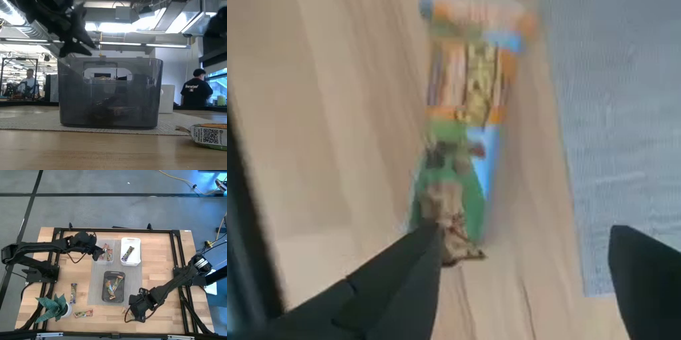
Query: How far away does the point at [519, 303] sit from the point where this was shot?
Result: 7.4 in
Query: How far away does the point at [275, 32] sit from the point where this was shot?
Result: 7.9 in
Query: How far away does the green-orange bar at pixel [461, 108] sit from the point where this was shot?
Result: 6.8 in
